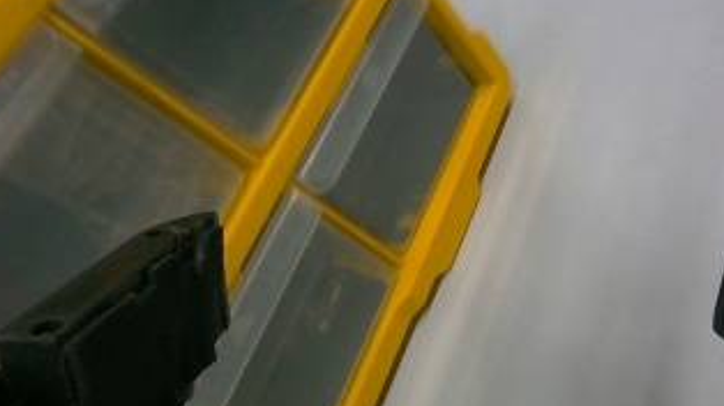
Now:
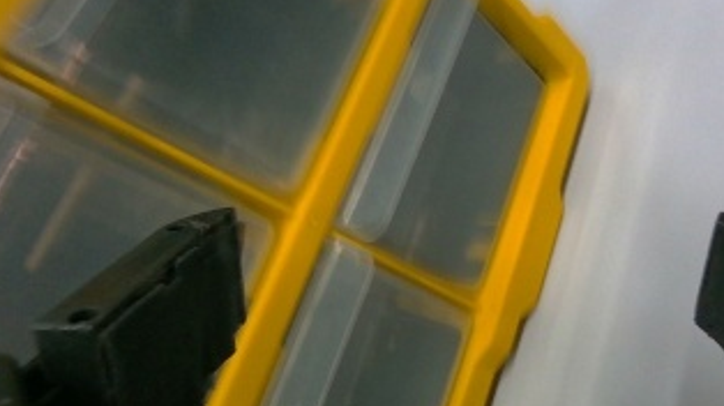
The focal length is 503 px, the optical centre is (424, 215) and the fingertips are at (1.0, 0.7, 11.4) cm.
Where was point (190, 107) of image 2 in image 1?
[187, 70]
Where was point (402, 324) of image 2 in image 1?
[339, 268]
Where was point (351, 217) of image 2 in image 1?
[306, 173]
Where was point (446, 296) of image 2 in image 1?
[377, 250]
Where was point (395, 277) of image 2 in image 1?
[337, 228]
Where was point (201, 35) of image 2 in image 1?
[201, 14]
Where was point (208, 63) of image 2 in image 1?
[204, 37]
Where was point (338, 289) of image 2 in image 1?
[290, 230]
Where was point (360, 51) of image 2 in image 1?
[324, 42]
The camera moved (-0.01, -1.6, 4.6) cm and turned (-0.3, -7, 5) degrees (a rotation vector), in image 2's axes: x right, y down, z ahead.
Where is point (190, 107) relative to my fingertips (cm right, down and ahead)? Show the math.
In image 1: (187, 70)
Lens distortion: small
Without the rotation = (187, 70) rotated by (0.3, 7, -5) degrees = (247, 92)
Shift in x = 247 - 190 = 57 px
Pixels from centre = 247 - 424 = -177 px
Depth = (focal length * move right - pixels from centre * move ahead) / shift = (503 * (-0.01) - (-177) * 4.6) / 57 = (-5.03 - (-814.2)) / 57 = 809.17 / 57 = 14.2 cm
Right of the camera = (x - centre x) * depth / focal length = (190 - 424) * 14.2 / 503 = -6.6 cm
Down from the camera = (y - centre y) * depth / focal length = (107 - 215) * 14.2 / 503 = -3.0 cm
Offset = (right, down, depth) - fingertips = (-6.6, -3.0, 14.2) - (1.0, 0.7, 11.4) = (-7.6, -3.7, 2.8) cm
Between the fingers? no
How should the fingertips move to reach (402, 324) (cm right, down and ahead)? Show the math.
In image 1: (339, 268)
Lens distortion: small
Without the rotation = (339, 268) rotated by (0.3, 7, -5) degrees = (406, 269)
Shift in y = 269 - 324 = -55 px
Pixels from centre = 269 - 215 = 54 px
Depth = (focal length * move down - pixels from centre * move ahead) / shift = (503 * (-1.6) - 54 * 4.6) / (-55) = (-804.8 - 248.4) / (-55) = -1053.2 / (-55) = 19.1 cm
Right of the camera = (x - centre x) * depth / focal length = (402 - 424) * 19.1 / 503 = -0.8 cm
Down from the camera = (y - centre y) * depth / focal length = (324 - 215) * 19.1 / 503 = 4.1 cm
Offset = (right, down, depth) - fingertips = (-0.8, 4.1, 19.1) - (1.0, 0.7, 11.4) = (-1.8, 3.4, 7.7) cm
Between the fingers? no
